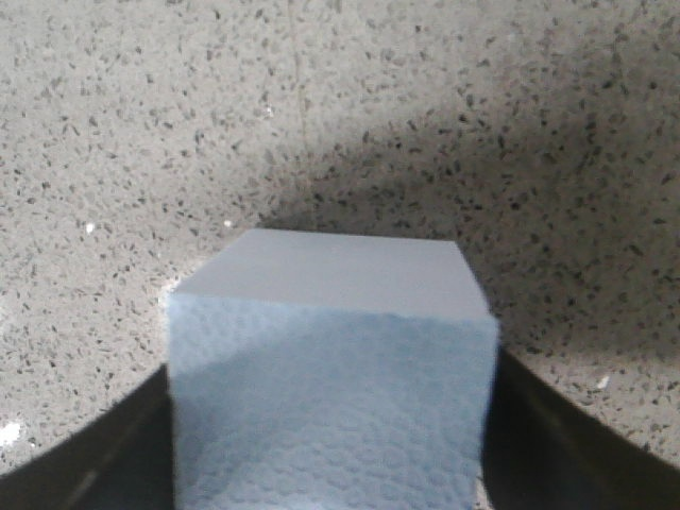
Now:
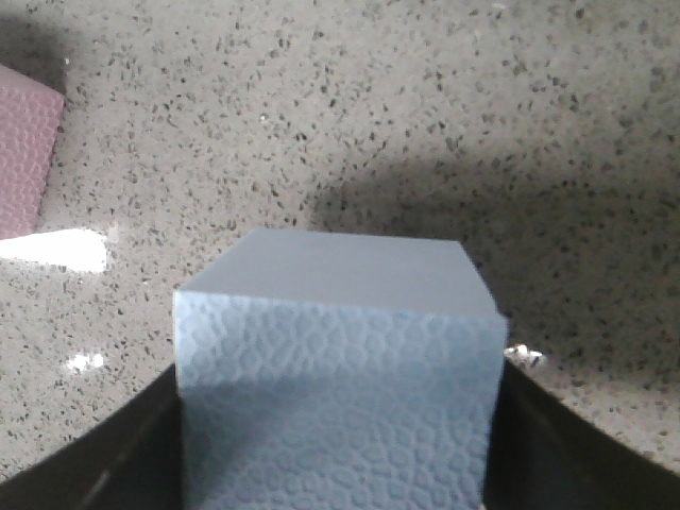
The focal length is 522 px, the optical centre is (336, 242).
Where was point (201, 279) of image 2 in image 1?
moved
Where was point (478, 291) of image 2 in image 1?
moved
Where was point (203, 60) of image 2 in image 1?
out of view
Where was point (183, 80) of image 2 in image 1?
out of view
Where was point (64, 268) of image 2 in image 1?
out of view
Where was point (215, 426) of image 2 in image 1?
moved
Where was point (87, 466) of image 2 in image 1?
on the gripper
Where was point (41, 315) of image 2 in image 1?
out of view
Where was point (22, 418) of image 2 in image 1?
out of view
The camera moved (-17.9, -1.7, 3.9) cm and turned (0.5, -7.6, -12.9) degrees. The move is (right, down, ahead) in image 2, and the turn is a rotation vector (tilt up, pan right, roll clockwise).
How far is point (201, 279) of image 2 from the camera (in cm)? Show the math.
Match in image 1: it moved, so can't triangulate
Depth by eye ~ 10.3 cm
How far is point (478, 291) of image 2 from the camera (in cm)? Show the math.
Match in image 1: it moved, so can't triangulate
Depth by eye ~ 10.5 cm
